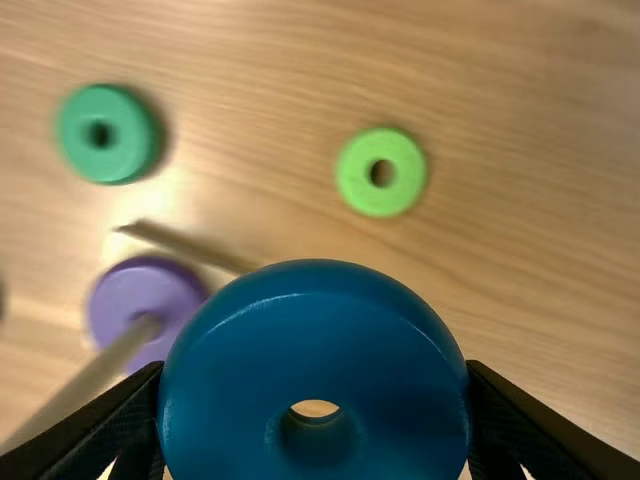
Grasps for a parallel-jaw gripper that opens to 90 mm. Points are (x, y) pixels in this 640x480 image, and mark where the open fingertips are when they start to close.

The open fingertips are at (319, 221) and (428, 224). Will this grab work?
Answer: No

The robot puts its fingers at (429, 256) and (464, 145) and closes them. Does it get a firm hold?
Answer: No

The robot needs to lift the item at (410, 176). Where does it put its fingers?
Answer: [[356, 224], [400, 114]]

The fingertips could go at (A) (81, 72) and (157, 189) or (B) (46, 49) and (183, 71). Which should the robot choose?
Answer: A

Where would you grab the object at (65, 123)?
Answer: [[113, 67], [118, 200]]

